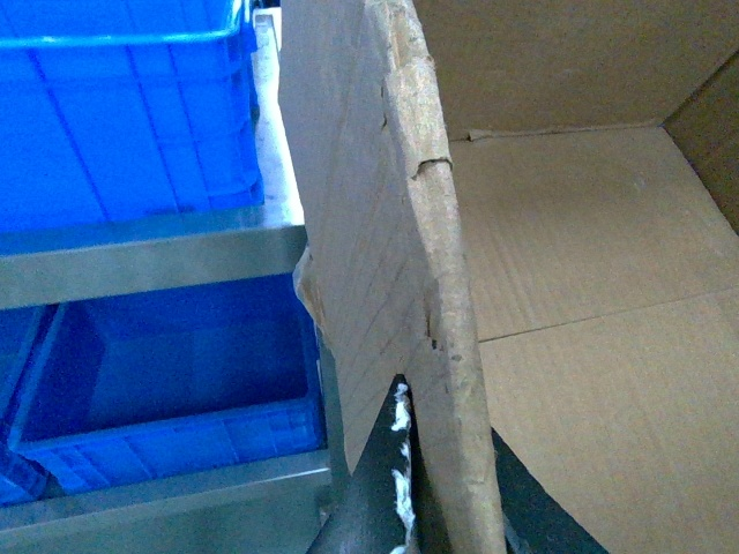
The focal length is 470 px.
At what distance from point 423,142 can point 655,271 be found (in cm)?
30.0

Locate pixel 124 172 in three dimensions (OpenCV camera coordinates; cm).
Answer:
(-22.3, -9.9, 40.0)

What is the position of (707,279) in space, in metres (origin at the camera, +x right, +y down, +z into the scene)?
(0.222, -0.004, 0.317)

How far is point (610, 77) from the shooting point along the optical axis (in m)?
0.315

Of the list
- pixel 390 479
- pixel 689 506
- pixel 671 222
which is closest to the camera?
pixel 390 479

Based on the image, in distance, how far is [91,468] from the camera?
688 millimetres

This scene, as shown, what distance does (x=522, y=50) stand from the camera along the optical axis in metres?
0.274

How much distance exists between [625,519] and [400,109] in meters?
0.251

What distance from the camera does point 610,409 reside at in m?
0.262

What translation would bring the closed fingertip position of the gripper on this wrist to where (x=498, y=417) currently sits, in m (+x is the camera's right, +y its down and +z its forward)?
(0.054, 0.048, 0.150)

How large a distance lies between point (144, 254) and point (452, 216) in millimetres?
415

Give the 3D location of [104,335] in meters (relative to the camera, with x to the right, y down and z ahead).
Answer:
(-0.538, 0.096, 0.896)

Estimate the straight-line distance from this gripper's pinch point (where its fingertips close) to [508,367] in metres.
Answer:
0.177

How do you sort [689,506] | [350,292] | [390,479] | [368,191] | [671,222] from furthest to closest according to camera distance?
[671,222] > [689,506] > [350,292] > [368,191] > [390,479]

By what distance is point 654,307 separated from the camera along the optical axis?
0.300 m

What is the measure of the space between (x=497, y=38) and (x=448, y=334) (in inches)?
9.86

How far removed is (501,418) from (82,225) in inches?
15.85

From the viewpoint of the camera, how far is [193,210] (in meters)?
0.443

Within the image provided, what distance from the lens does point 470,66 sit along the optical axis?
277 mm

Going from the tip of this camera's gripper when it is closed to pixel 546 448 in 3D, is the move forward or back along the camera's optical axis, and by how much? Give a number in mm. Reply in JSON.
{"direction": "forward", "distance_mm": 146}

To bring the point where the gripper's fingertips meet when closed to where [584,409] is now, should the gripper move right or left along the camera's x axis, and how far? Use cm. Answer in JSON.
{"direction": "right", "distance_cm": 10.4}

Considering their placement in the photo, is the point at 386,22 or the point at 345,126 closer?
the point at 386,22

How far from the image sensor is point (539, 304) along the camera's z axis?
0.287 metres

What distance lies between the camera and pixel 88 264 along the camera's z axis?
1.360 ft

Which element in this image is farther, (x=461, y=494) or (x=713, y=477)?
(x=713, y=477)

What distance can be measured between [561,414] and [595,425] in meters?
0.020

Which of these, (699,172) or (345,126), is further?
(699,172)
